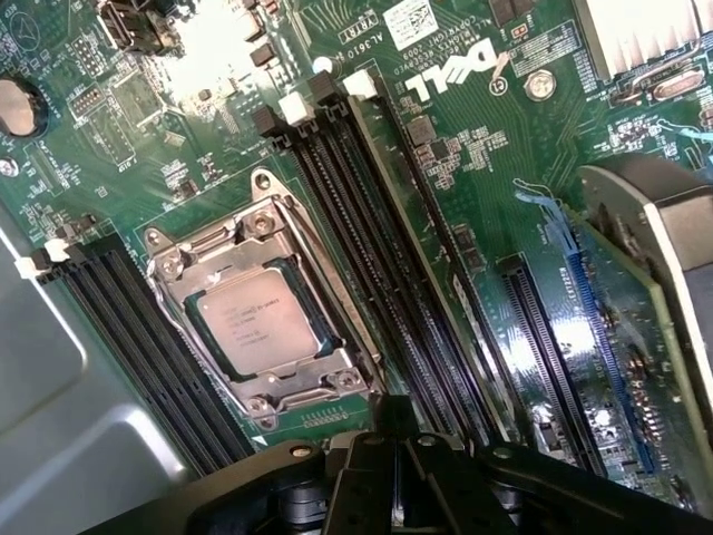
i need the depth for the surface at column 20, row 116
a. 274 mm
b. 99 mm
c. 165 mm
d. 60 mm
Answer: c. 165 mm
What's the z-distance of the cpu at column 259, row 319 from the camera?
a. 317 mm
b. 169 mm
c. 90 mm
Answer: b. 169 mm
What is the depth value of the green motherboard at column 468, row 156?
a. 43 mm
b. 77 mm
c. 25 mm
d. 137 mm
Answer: d. 137 mm
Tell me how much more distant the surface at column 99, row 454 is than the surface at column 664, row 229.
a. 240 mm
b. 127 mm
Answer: b. 127 mm
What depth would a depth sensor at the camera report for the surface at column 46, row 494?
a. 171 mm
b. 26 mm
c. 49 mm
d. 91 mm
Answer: a. 171 mm
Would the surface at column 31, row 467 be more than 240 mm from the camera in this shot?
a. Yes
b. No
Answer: b. No
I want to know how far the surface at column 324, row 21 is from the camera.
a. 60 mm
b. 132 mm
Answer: b. 132 mm
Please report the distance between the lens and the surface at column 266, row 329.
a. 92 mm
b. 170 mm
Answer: b. 170 mm
